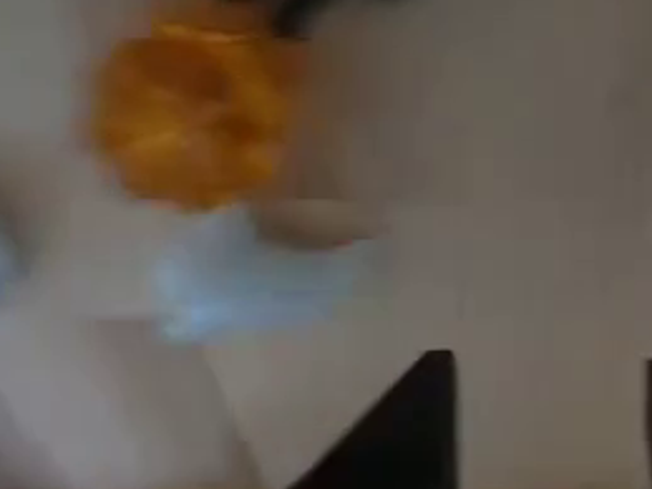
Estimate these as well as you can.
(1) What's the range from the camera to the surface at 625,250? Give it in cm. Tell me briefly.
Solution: The surface at 625,250 has a depth from the camera of 11.5 centimeters.
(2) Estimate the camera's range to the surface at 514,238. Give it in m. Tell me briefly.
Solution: From the viewpoint of this photo, the surface at 514,238 is 0.118 meters away.
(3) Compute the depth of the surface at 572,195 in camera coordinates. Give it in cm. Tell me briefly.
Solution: The surface at 572,195 is at a depth of 11.0 centimeters.
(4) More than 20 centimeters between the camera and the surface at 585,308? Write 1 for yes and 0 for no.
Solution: 0
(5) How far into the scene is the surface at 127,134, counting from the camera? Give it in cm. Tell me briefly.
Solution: From where the picture was taken, the surface at 127,134 is about 10.9 centimeters away.
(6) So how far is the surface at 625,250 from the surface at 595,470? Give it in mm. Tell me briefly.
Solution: Between the surface at 625,250 and the surface at 595,470, the distance is 60 millimeters.
